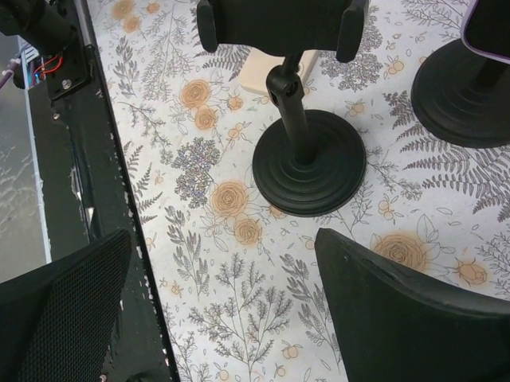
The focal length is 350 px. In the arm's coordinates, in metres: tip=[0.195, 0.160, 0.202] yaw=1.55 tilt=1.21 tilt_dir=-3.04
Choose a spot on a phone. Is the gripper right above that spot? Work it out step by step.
Phone: pixel (509, 27)
Spot straight below the gripper: (293, 276)
Gap right in the picture: about 0.141 m
Gap up in the picture: about 0.106 m
Picture right, in the arm's axes = (cos(yaw), sin(yaw)) = (cos(1.55), sin(1.55)) = (0.021, 1.000)
Picture up, in the arm's axes = (-sin(yaw), cos(yaw)) = (-1.000, 0.021)
Move = gap right * picture right + gap up * picture up = 0.141 * (0.021, 1.000) + 0.106 * (-1.000, 0.021) = (-0.103, 0.143) m
New position = tip + move = (0.195, 0.160) + (-0.103, 0.143) = (0.092, 0.303) m
Distance to move = sqrt((-0.103)^2 + 0.143^2) = 0.176 m
Lined up (within 0.02 m)? 0.176 >= 0.02, so no
